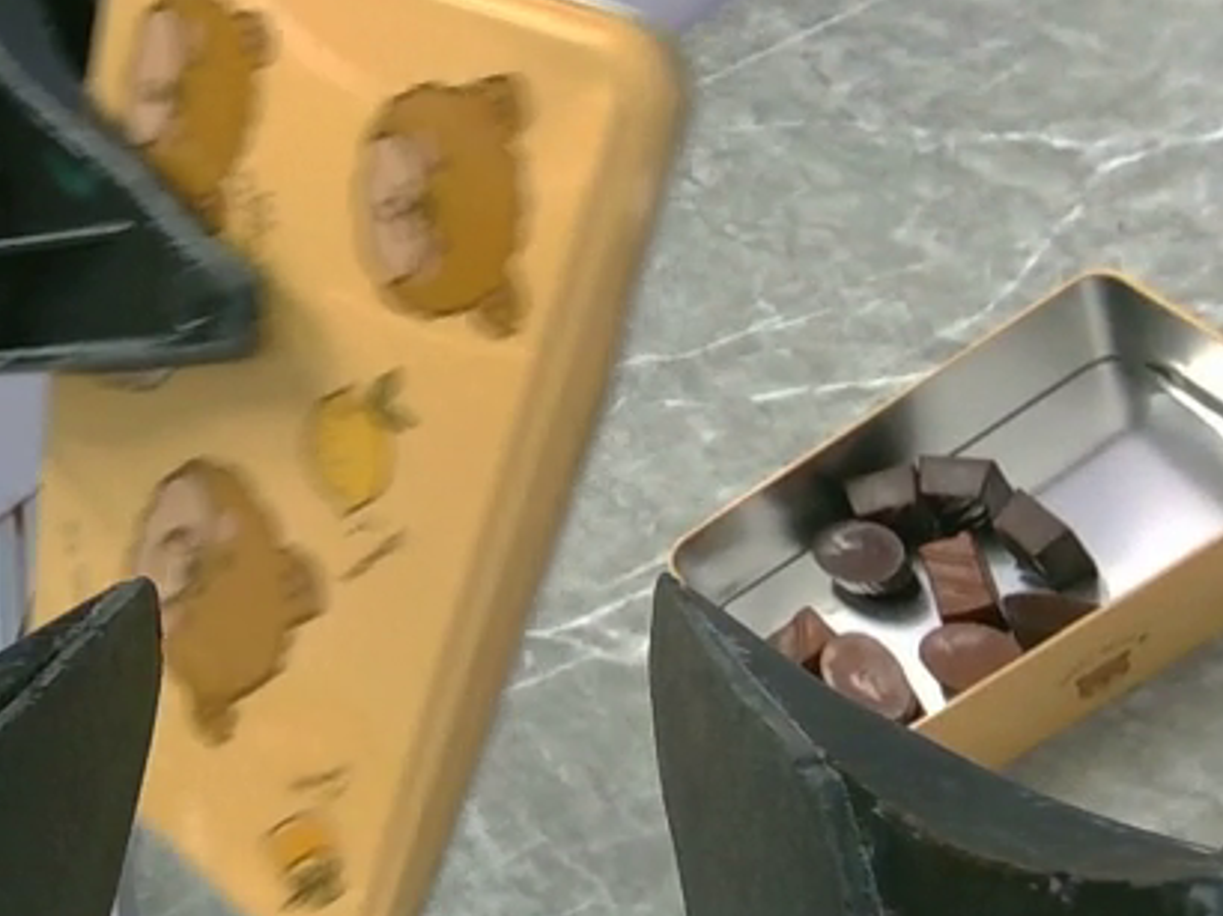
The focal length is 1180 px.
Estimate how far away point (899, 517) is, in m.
0.429
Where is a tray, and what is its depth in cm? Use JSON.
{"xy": [1203, 472], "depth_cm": 39.9}
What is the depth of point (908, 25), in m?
0.642
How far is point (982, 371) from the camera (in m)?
0.431
